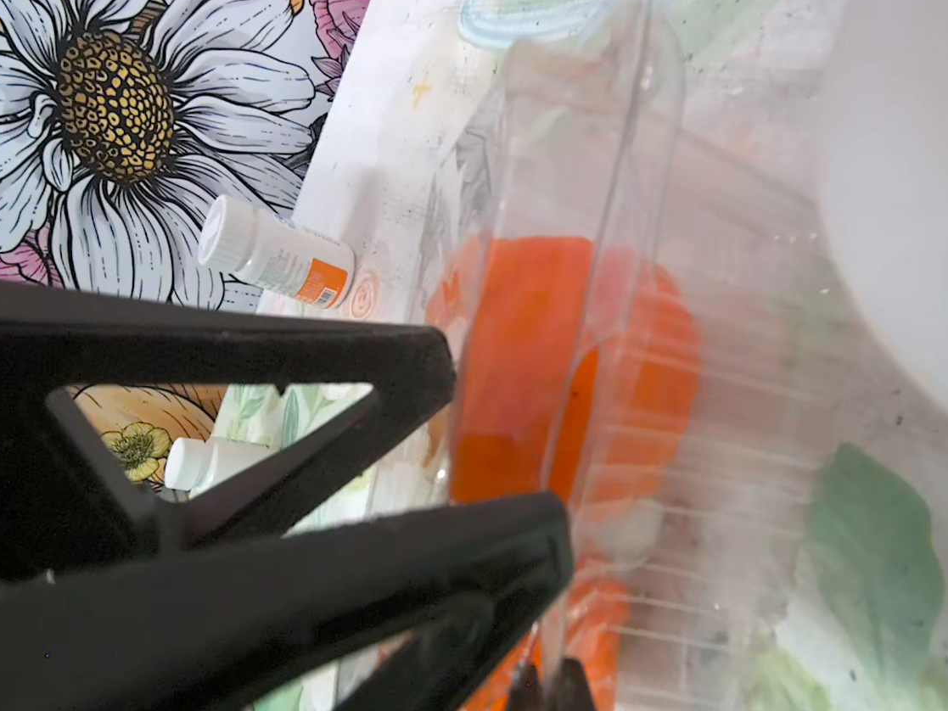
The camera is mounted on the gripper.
> would the bottle @ [278, 255] be more than 0.02 m across
Options: Yes | No
Yes
> What depth would a depth sensor at the camera report for the bottle @ [278, 255]?
Options: 1.018 m | 0.584 m | 0.335 m
0.335 m
